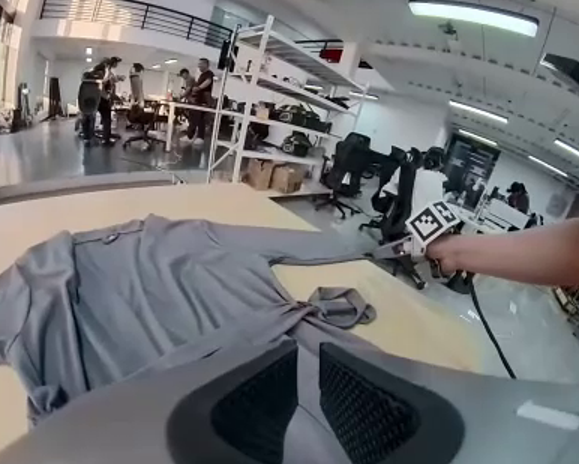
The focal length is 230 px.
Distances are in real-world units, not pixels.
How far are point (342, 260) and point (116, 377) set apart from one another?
1.667ft

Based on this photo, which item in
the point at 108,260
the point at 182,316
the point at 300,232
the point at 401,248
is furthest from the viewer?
the point at 300,232

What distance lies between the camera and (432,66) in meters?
2.963

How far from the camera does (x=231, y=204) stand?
2.370 feet

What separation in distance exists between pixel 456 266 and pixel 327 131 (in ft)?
10.929

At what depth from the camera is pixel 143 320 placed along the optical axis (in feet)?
0.905

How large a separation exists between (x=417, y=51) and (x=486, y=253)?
162.66 inches

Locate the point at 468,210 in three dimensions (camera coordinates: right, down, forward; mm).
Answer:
(1833, -223, 1928)

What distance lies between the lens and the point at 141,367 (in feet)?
0.707

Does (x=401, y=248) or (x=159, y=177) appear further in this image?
(x=159, y=177)

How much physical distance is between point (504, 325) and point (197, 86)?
5.429 metres

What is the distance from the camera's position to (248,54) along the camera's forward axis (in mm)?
2122

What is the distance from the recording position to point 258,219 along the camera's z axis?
26.50 inches

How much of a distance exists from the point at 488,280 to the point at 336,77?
3.484 m

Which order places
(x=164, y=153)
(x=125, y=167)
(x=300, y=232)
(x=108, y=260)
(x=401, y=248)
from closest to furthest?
(x=108, y=260), (x=401, y=248), (x=300, y=232), (x=125, y=167), (x=164, y=153)

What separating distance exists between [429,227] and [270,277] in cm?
32.3

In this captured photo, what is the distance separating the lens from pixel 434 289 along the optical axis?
1.944 m

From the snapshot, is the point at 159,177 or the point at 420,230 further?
the point at 159,177

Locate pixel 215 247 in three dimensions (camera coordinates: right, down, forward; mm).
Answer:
(-159, 32, 476)

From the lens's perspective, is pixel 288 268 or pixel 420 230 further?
pixel 288 268

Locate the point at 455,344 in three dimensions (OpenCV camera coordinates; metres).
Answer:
(0.337, 0.233, 0.367)

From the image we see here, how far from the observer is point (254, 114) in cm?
212.7

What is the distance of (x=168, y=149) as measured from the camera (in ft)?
10.491
